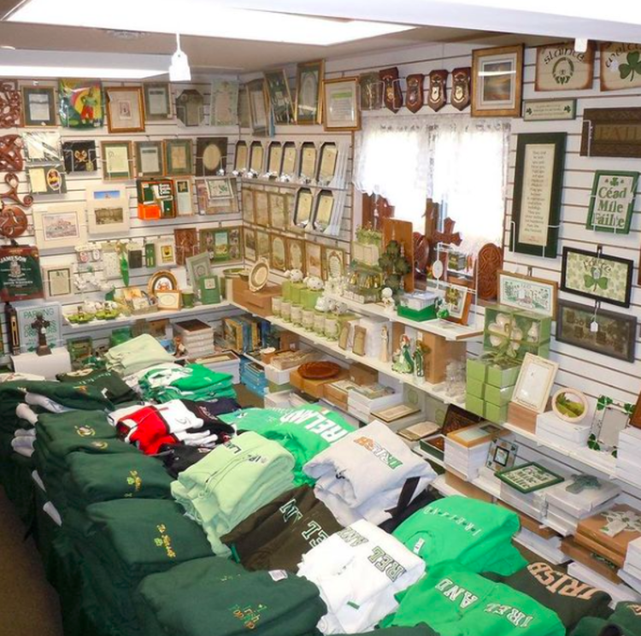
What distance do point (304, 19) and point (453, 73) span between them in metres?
2.00

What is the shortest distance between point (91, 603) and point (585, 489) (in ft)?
8.25

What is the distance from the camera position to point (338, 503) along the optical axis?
8.58 feet

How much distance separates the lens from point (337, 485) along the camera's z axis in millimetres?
2633

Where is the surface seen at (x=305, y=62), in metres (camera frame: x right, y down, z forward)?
(-0.12, -2.05, 5.55)

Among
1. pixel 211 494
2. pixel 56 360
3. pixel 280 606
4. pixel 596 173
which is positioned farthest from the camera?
pixel 56 360

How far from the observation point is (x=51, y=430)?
3172mm

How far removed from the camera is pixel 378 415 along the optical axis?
15.6 ft

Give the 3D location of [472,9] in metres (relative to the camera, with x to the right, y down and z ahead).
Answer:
(0.31, -0.63, 1.42)

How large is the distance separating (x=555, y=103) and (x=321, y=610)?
2877 millimetres

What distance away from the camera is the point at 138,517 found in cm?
253

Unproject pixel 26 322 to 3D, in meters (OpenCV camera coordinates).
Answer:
(-2.53, 0.04, 5.93)

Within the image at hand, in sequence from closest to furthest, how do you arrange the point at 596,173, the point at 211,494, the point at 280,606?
the point at 280,606 → the point at 211,494 → the point at 596,173

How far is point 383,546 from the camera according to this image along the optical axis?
222cm

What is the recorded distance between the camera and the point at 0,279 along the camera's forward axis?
5.78 meters

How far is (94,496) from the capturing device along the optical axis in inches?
105

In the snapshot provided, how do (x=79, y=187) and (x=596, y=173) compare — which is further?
(x=79, y=187)

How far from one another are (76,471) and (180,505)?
446 mm

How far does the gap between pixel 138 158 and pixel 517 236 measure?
12.3 feet

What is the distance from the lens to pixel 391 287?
4727 millimetres

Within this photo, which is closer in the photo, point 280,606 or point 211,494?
point 280,606

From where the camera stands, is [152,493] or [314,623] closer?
[314,623]

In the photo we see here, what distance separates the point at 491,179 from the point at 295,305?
2117mm
